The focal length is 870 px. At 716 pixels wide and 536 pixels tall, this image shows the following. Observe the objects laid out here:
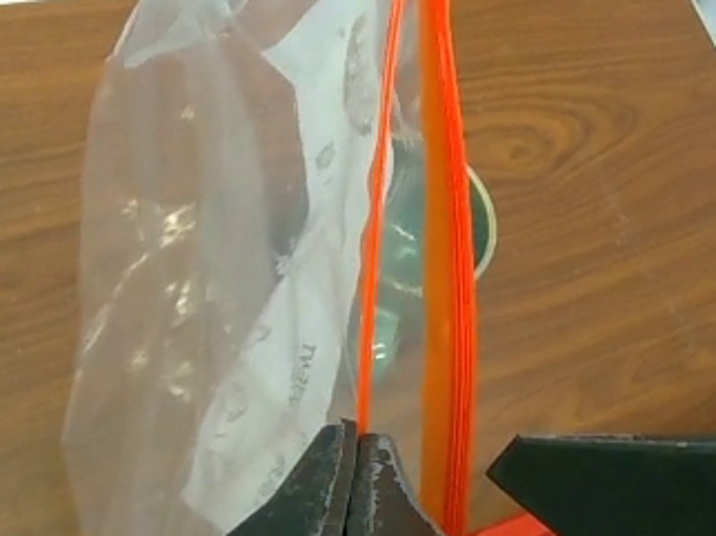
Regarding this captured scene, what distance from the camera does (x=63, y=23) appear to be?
19.89 inches

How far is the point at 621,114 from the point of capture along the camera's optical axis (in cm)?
65.6

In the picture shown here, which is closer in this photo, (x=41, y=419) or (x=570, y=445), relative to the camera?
(x=570, y=445)

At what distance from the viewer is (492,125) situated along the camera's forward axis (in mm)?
602

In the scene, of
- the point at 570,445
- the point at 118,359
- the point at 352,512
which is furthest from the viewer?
the point at 118,359

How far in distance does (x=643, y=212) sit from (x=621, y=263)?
52 mm

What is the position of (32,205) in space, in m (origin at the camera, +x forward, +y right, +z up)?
(0.459, -0.168, 0.032)

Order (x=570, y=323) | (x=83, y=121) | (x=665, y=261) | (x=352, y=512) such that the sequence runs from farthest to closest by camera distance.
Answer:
1. (x=665, y=261)
2. (x=570, y=323)
3. (x=83, y=121)
4. (x=352, y=512)

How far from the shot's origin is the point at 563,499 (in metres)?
0.203

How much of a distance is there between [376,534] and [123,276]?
378mm

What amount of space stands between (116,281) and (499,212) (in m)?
0.254

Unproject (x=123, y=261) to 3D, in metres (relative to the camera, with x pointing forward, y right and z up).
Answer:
(0.455, -0.121, 0.003)

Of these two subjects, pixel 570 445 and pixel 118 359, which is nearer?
pixel 570 445

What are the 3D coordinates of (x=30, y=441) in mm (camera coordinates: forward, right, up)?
(414, -155, -82)

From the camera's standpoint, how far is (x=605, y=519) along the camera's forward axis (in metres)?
0.199

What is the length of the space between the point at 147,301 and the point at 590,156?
34.3 centimetres

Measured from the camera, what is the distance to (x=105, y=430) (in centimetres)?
42.5

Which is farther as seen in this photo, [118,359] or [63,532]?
[118,359]

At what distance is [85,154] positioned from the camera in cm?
47.8

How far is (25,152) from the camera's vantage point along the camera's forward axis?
468 millimetres

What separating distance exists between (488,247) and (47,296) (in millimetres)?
227

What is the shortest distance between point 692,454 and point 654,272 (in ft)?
1.470

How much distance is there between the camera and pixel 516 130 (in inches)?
23.96
